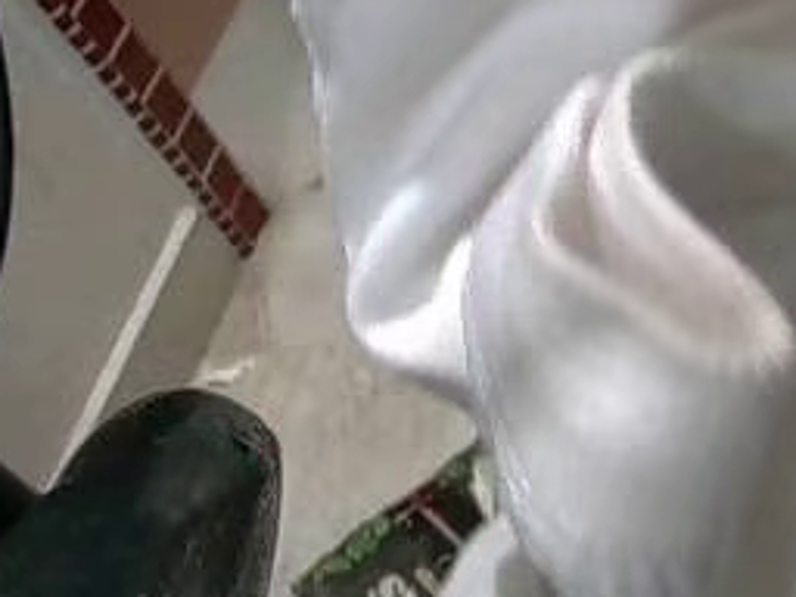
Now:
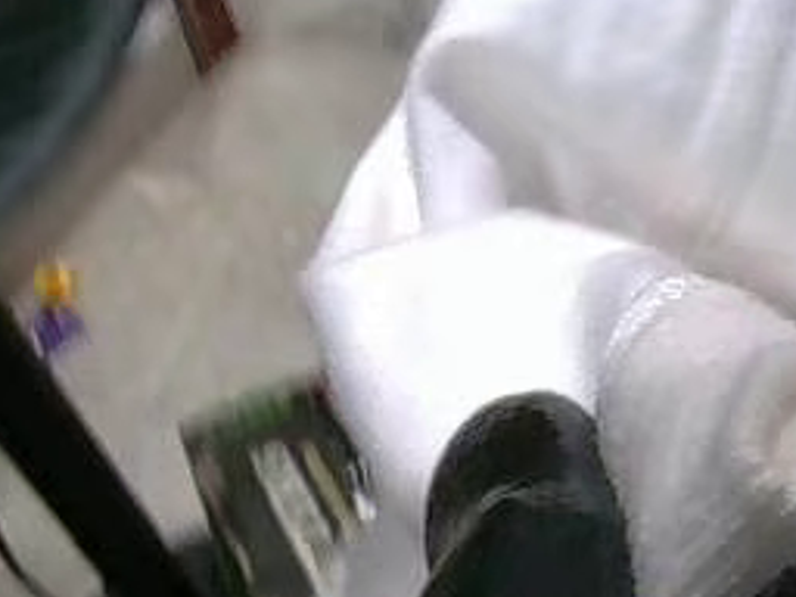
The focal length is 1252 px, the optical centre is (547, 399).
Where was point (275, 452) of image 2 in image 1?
[390, 586]
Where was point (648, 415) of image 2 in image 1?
moved
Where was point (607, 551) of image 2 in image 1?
on the gripper
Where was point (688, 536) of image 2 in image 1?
moved
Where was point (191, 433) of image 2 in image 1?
[299, 590]
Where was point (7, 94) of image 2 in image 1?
out of view
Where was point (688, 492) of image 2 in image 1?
moved
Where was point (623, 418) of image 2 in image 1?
moved
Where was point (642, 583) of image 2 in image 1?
moved
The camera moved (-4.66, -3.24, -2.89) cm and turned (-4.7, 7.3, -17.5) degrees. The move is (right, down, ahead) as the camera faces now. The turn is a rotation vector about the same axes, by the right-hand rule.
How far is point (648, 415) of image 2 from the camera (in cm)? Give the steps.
Same point in image 1: it moved, so can't triangulate
Estimated depth ≈ 7.5 cm
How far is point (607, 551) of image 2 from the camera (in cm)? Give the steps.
Same point in image 1: it moves with the camera, so can't triangulate
Estimated depth ≈ 6.7 cm
